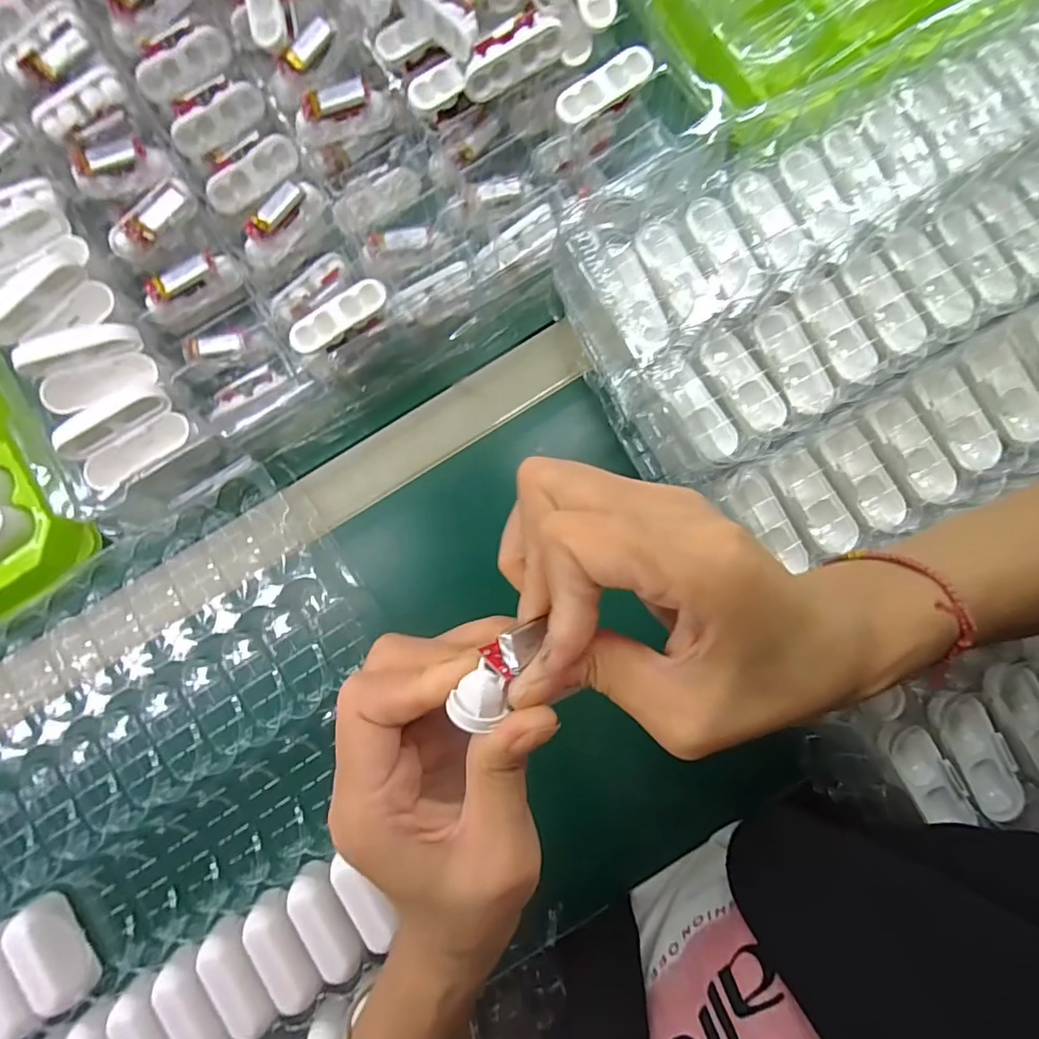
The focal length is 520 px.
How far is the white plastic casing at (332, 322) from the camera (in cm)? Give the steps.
Endpoints: (291, 348), (386, 287)
Actual size ≈ 6.7 cm
Size in the image = √((386 − 291)² + (348 − 287)²) = 113 px
Distance from the camera = focal length × actual size / size in the image = 520 × 6.7 / 113 = 30.8 cm
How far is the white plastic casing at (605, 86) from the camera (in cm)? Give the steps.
Endpoints: (558, 118), (652, 56)
Actual size ≈ 6.9 cm
Size in the image = √((652 − 558)² + (118 − 56)²) = 113 px
Distance from the camera = focal length × actual size / size in the image = 520 × 6.9 / 113 = 31.8 cm
